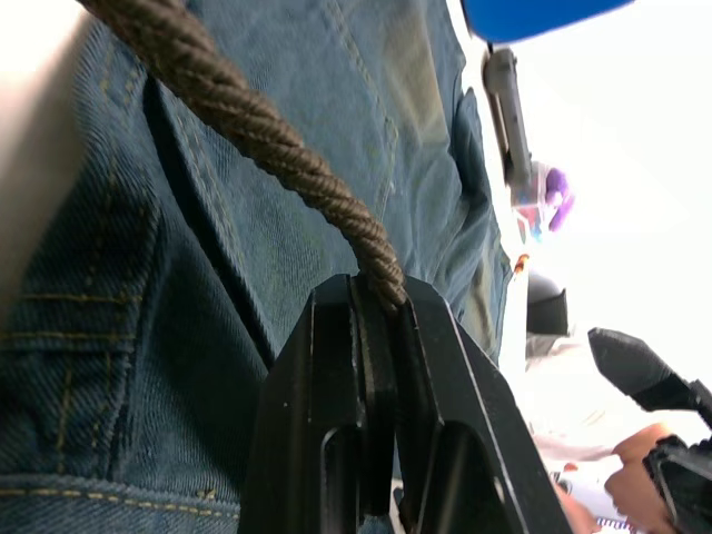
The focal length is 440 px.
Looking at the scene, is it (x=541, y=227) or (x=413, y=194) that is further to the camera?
(x=541, y=227)

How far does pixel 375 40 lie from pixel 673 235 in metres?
0.919

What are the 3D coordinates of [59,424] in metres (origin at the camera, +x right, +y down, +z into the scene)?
(-0.052, 0.028, 0.076)

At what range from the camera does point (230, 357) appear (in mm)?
113

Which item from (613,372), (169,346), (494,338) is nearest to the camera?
(169,346)

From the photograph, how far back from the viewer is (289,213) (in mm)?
167

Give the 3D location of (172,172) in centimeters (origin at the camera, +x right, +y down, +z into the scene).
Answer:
(-4.6, -2.4, 11.2)

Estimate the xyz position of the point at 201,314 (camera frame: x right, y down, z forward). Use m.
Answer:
(-0.037, 0.012, 0.105)

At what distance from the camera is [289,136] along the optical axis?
0.062 meters

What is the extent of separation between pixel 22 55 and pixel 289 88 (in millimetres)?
105

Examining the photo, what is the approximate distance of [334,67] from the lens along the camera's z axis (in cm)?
21.6

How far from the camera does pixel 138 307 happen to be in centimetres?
8.9

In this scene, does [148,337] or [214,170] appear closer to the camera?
[148,337]

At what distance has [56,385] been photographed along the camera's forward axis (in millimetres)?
77

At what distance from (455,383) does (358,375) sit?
0.044 feet

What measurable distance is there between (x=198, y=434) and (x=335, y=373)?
0.061 m

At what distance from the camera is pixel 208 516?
0.344ft

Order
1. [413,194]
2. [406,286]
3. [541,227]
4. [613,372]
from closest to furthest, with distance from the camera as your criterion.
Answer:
[406,286]
[613,372]
[413,194]
[541,227]

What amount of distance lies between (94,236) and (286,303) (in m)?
0.080

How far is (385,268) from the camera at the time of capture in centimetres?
7.2

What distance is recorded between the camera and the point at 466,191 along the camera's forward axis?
37.5 cm

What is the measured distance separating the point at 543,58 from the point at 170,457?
30.97 inches

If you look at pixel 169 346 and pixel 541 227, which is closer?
pixel 169 346
